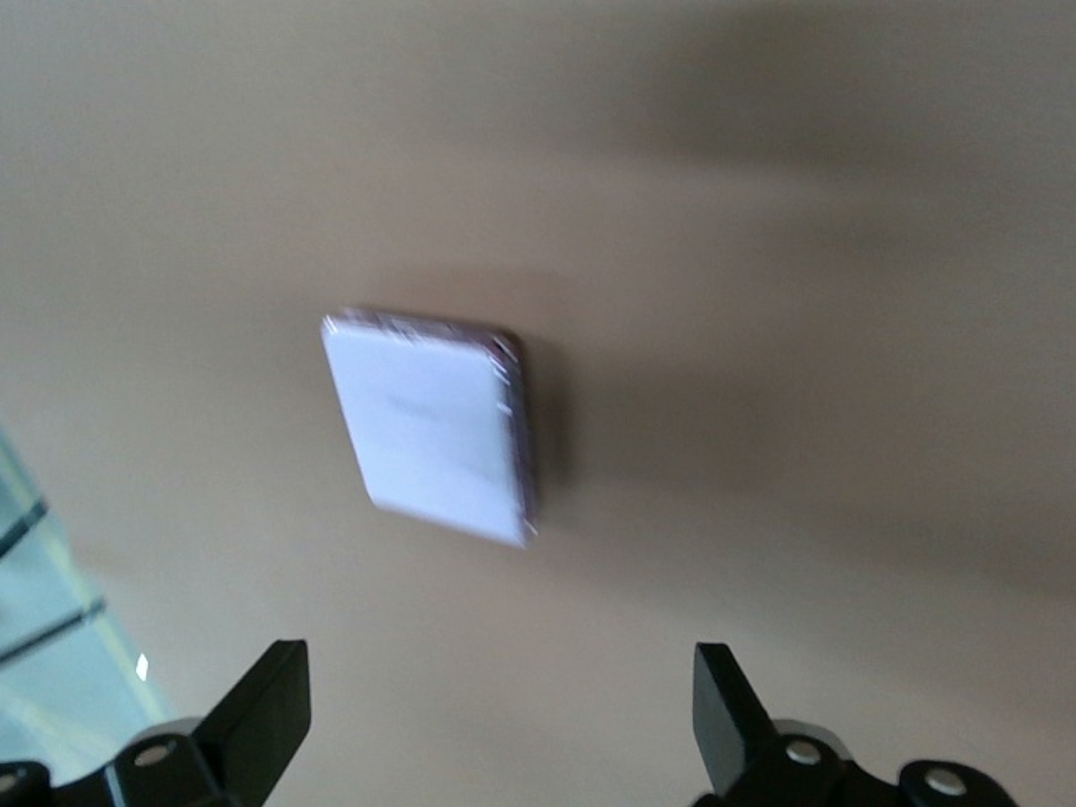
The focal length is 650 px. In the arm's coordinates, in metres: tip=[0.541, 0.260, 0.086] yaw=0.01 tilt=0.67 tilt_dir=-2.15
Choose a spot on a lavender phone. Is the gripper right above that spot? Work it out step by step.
Lavender phone: pixel (436, 424)
Spot straight below the gripper: (614, 447)
Gap right in the image ≈ -0.064 m
Gap up in the image ≈ 0.002 m
Image right, in the arm's axes = (cos(yaw), sin(yaw)) = (cos(0.01), sin(0.01)) = (1.000, 0.010)
Image up, in the arm's axes = (-sin(yaw), cos(yaw)) = (-0.010, 1.000)
Move = gap right × image right + gap up × image up = -0.064 × (1.000, 0.010) + 0.002 × (-0.010, 1.000) = (-0.064, 0.001) m
Target = tip + move = (0.541, 0.260) + (-0.064, 0.001) = (0.477, 0.261) m
Distance to move = √((-0.064)² + 0.001²) = 0.064 m
Lined up (within 0.02 m)? 0.064 ≥ 0.02, so no
